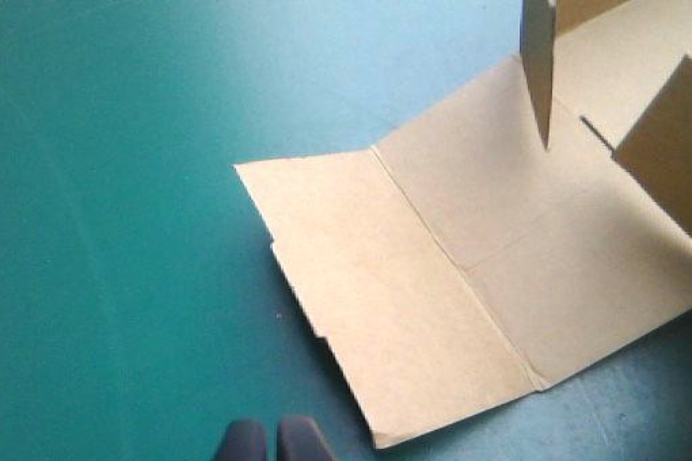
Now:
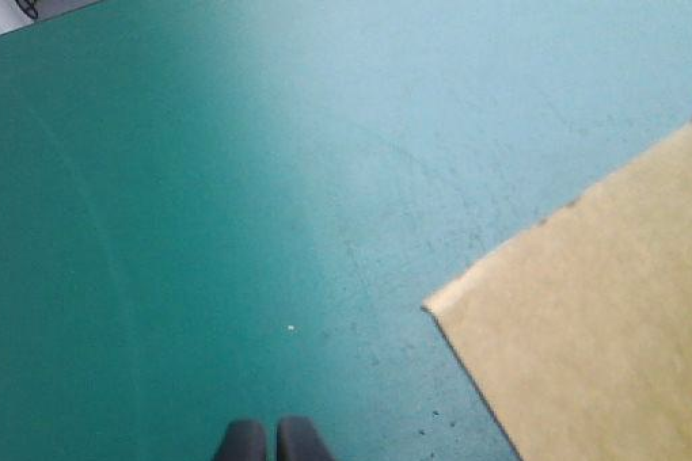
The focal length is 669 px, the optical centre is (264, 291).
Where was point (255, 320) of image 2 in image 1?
[242, 310]
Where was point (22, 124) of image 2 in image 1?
out of view
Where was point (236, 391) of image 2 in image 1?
[224, 385]
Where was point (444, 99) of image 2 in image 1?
[436, 71]
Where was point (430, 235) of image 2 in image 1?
hidden
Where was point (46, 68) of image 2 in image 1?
[17, 46]
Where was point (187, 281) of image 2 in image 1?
[171, 270]
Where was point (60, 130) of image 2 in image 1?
[33, 112]
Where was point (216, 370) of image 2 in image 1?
[202, 364]
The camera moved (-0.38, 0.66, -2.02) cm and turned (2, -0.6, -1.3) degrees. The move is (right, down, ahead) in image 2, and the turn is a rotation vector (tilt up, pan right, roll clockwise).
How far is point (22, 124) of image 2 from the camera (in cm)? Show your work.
Same point in image 1: out of view, so can't triangulate
Depth: about 55.0 cm
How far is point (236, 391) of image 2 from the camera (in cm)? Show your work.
Same point in image 1: (224, 385)
Lens distortion: small
Without the rotation = (224, 385) rotated by (-2, 0.6, 1.3) degrees = (228, 408)
Parallax in y = 408 - 391 = 17 px
Pixels from centre = 408 - 291 = 117 px
Depth = (focal length * move down - pixels from centre * move ahead) / parallax = (669 * 0.66 - 117 * (-2.02)) / 17 = (441.54 - (-236.34)) / 17 = 677.88 / 17 = 39.9 cm
